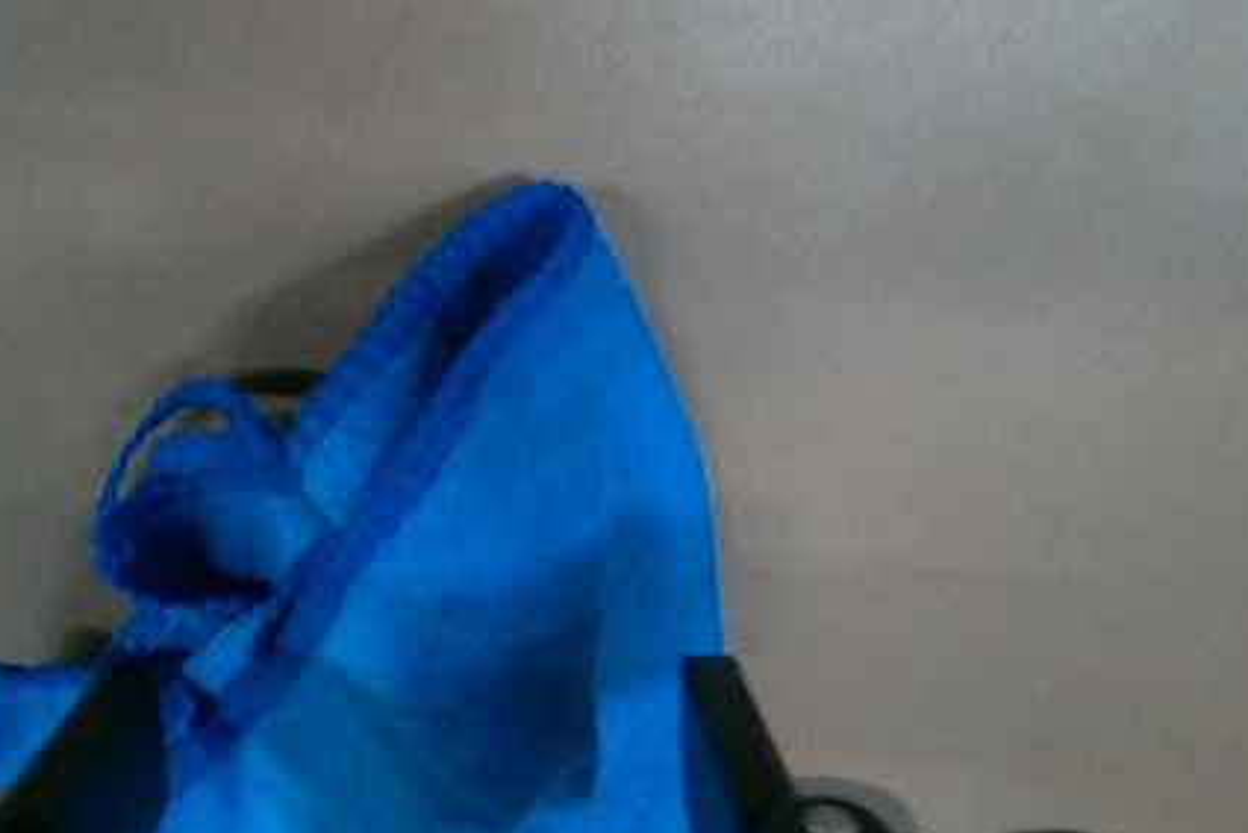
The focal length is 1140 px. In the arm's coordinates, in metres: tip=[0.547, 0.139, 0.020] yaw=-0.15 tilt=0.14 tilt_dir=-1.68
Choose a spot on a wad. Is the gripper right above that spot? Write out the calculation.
Wad: pixel (457, 487)
Spot straight below the gripper: (420, 698)
Error right in the picture ≈ 0.005 m
Error up in the picture ≈ 0.037 m
Picture right, in the arm's axes = (cos(yaw), sin(yaw)) = (cos(-0.15), sin(-0.15)) = (0.989, -0.149)
Picture up, in the arm's axes = (-sin(yaw), cos(yaw)) = (0.149, 0.989)
Move = error right × picture right + error up × picture up = 0.005 × (0.989, -0.149) + 0.037 × (0.149, 0.989) = (0.010, 0.036) m
New position = tip + move = (0.547, 0.139) + (0.010, 0.036) = (0.557, 0.175) m
Length of the move = √(0.010² + 0.036²) = 0.037 m
Lined up (within 0.02 m)? 0.037 ≥ 0.02, so no
